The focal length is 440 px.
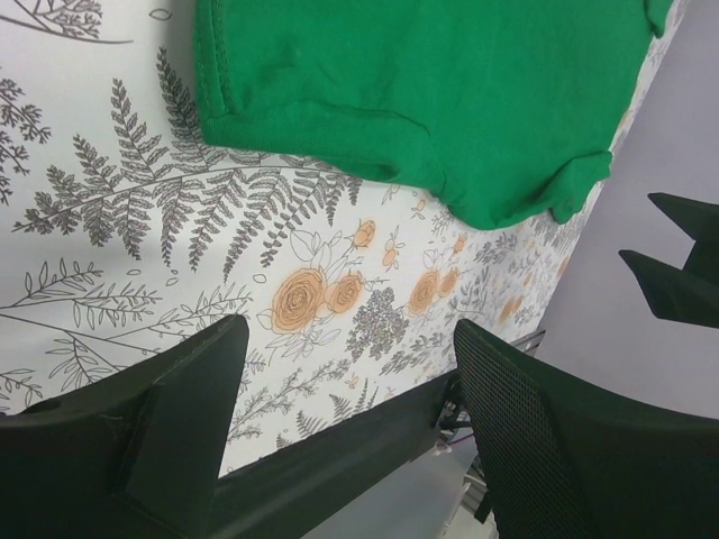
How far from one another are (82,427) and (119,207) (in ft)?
0.355

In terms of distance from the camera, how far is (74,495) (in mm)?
61

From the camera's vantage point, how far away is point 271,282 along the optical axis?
0.222 meters

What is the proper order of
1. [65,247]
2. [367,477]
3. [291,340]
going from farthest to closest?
[367,477] → [291,340] → [65,247]

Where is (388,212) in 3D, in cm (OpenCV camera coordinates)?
(2.3, -3.8, 27.4)

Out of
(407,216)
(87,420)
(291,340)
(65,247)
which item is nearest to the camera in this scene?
(87,420)

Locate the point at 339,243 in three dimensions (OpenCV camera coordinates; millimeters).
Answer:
(-6, -17, 250)

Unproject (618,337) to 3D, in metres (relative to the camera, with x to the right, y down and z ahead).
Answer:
(0.454, 0.108, 0.740)

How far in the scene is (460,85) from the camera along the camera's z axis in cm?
25.0

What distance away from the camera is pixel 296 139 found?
0.169m

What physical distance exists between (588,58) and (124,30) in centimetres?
42.7

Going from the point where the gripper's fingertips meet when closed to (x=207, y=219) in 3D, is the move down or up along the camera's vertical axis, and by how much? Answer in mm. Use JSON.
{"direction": "up", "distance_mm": 40}

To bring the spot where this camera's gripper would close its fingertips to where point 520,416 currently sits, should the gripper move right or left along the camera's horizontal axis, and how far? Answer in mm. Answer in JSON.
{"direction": "right", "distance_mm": 36}

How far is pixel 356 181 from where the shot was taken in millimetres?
239

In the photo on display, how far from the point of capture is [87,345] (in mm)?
162

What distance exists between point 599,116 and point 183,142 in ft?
1.659

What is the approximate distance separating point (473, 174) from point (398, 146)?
12.7cm

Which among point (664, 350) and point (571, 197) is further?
point (664, 350)

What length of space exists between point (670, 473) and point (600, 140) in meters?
0.579

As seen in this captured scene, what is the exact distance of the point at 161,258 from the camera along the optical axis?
17.0cm

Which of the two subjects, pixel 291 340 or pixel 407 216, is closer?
pixel 291 340

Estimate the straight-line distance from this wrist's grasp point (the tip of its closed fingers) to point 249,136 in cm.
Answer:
7.5

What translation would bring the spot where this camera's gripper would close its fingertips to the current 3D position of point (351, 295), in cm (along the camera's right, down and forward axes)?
(0.2, -0.4, 13.3)

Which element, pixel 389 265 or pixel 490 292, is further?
pixel 490 292

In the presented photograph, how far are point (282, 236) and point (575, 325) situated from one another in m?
0.722

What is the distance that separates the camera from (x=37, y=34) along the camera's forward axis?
11.5 cm

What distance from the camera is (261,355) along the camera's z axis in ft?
0.785
